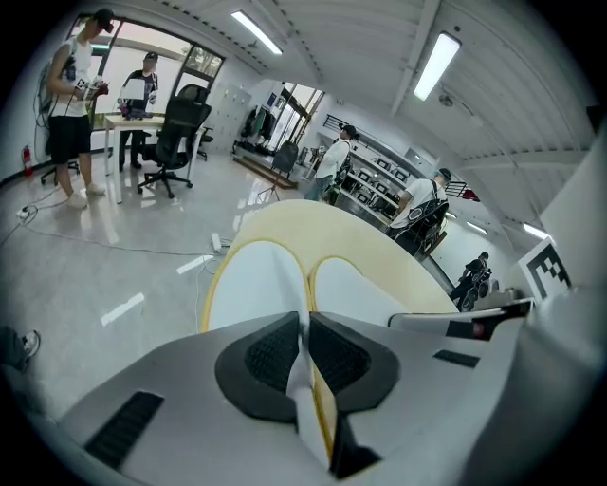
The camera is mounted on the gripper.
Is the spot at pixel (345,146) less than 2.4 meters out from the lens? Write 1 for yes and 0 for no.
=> 1
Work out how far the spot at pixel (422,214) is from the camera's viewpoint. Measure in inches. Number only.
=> 51.4
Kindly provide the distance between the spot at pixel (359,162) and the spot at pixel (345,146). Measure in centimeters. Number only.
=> 137.7
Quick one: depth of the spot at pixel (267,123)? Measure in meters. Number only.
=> 4.058
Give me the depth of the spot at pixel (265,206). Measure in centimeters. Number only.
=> 219.8
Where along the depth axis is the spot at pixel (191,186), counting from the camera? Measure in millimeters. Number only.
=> 1570
